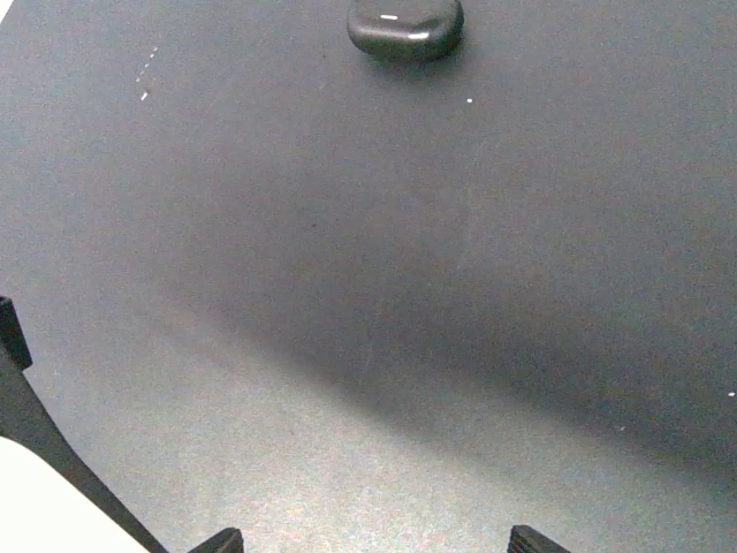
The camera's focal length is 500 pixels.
Question: please estimate depth for pixel 509,414
Answer: 8.0 inches.

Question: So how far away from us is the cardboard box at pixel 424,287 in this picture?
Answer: Not in the image.

Question: Estimate how far pixel 643,304 lies from the dark pebble-shaped case at pixel 403,27 in the physical scene.
Answer: 6.9 inches.

